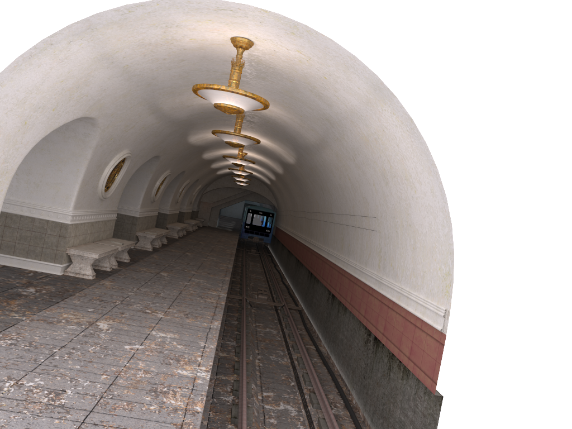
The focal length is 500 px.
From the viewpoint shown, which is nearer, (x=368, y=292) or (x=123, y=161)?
(x=368, y=292)

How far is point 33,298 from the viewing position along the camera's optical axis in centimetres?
732

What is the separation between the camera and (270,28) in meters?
5.73

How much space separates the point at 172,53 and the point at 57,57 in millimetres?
1722

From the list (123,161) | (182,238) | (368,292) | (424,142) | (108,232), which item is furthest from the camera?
(182,238)

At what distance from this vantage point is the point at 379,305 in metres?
8.03

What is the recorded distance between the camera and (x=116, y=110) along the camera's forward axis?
8.36 metres

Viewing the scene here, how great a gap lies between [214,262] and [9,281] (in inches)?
316

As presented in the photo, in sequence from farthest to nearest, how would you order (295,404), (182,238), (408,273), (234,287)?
(182,238) → (234,287) → (295,404) → (408,273)

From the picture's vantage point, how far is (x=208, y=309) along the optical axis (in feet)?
29.0

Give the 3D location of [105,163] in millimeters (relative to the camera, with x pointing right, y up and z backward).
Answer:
(-3692, 1047, -10151)

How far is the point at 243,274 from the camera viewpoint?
21.0 meters

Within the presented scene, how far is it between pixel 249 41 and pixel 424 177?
277 cm

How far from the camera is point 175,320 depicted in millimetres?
7620

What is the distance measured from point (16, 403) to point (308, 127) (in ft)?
23.4

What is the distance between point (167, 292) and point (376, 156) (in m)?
4.88

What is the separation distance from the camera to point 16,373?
458cm

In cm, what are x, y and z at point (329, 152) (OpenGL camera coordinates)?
(88, 125, -999)

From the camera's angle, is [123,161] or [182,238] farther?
[182,238]

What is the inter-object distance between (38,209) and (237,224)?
134 ft

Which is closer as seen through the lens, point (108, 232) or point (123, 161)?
point (123, 161)

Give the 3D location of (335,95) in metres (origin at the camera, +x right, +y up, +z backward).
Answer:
(0.69, 1.66, -6.91)

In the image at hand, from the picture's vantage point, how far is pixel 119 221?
600 inches
